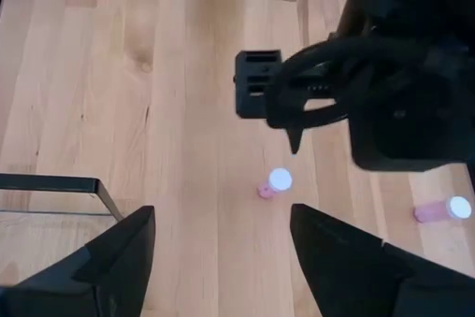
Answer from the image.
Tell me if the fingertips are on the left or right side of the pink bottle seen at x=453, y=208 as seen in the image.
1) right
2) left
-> 2)
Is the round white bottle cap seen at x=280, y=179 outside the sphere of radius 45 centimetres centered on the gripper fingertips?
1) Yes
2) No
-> 2)
